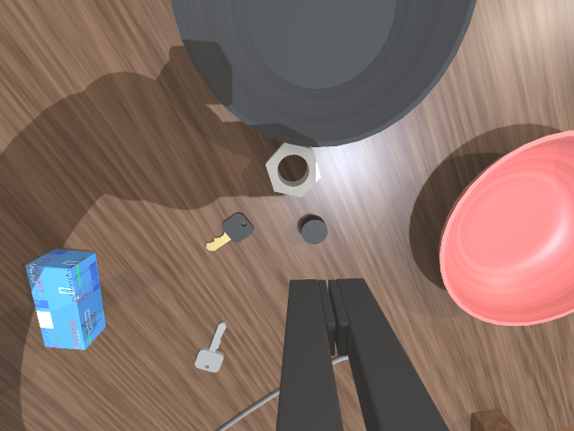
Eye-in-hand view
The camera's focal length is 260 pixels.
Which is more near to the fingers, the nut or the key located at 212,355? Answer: The nut
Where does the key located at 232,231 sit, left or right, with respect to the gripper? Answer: Left
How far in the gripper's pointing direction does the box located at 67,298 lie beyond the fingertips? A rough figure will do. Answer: 0.08 metres
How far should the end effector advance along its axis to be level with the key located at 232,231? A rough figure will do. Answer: 0.11 metres
